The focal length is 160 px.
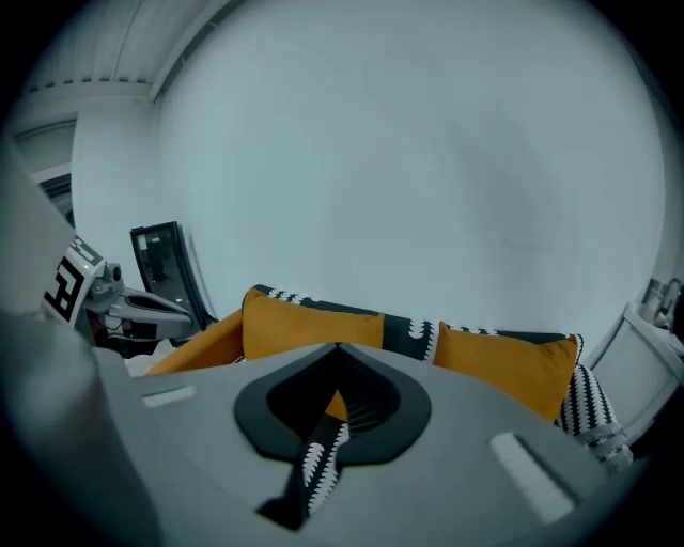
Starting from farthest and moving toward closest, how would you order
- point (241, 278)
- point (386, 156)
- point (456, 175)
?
point (241, 278) → point (386, 156) → point (456, 175)

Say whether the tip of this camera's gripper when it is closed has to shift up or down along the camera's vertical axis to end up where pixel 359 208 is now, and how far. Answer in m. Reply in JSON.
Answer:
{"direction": "up", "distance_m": 0.241}

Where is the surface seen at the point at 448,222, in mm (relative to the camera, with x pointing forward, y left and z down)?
(395, -295, -131)

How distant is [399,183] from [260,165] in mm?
553

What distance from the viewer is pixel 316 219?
0.547 m

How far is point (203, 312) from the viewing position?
126.0 centimetres

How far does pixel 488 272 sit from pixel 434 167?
13.59 inches

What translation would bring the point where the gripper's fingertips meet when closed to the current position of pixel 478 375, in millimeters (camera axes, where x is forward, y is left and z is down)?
(178, -342, 208)

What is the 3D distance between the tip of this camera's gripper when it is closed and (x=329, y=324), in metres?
0.357

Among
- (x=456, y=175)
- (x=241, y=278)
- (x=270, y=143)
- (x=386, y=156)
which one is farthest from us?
(x=241, y=278)

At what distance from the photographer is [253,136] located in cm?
52.2

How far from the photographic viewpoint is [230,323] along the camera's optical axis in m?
0.682

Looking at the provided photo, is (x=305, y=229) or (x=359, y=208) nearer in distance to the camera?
(x=359, y=208)

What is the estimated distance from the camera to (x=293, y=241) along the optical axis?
617 mm

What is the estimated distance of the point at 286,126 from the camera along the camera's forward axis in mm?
461

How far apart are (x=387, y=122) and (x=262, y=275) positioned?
794 mm

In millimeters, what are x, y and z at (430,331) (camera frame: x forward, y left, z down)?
(458, -278, 197)

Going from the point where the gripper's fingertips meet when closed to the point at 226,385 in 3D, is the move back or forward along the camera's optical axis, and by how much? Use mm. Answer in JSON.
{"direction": "back", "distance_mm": 63}

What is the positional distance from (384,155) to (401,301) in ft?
1.515

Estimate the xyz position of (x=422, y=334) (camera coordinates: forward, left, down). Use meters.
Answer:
(0.461, -0.254, 0.206)

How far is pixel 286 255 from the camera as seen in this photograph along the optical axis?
0.654m

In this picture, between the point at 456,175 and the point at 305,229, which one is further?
the point at 305,229

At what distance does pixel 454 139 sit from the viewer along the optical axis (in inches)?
12.11

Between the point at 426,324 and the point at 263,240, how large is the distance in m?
0.729

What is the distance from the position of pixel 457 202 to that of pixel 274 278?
76.1 cm

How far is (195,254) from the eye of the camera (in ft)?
3.425

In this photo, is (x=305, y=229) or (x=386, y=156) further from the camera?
(x=305, y=229)
